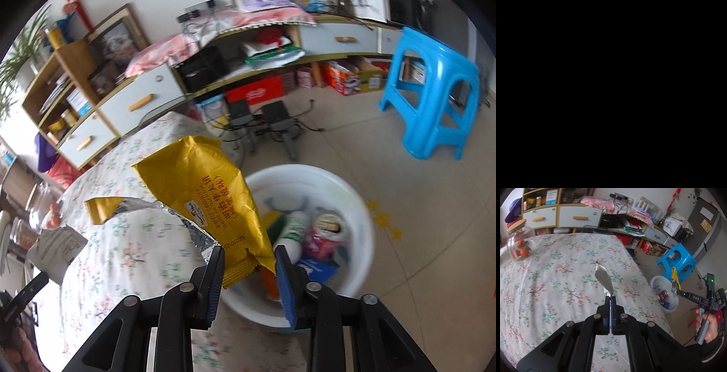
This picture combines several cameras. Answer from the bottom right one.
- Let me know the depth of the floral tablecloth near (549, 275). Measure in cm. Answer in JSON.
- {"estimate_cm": 20.4}
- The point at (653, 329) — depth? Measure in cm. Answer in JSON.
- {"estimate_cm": 5.5}
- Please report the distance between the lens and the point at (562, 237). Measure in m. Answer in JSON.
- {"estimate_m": 0.309}
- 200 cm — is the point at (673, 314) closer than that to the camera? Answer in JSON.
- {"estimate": true}
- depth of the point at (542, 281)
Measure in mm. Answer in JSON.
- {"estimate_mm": 187}
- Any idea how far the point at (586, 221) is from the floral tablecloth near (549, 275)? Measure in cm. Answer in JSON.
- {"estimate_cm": 64.1}
